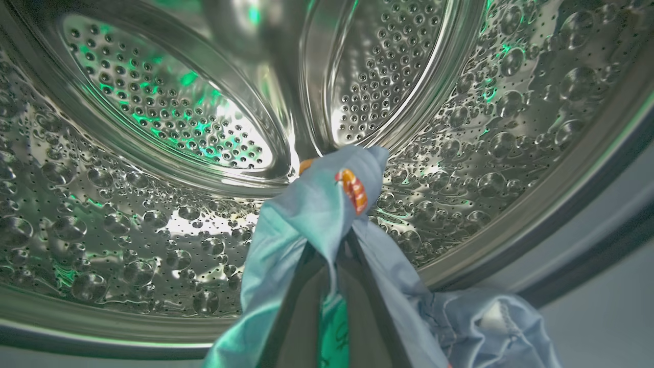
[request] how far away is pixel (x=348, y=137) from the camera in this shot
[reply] Around 35.3 centimeters.
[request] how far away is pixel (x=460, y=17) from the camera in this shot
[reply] Around 26.4 centimeters.
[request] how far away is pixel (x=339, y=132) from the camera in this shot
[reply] Around 34.5 centimeters.
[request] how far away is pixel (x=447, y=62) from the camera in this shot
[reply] Around 28.9 centimeters.
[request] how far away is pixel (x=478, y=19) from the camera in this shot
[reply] Around 25.4 centimeters.
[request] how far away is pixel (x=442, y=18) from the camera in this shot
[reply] Around 27.2 centimeters.
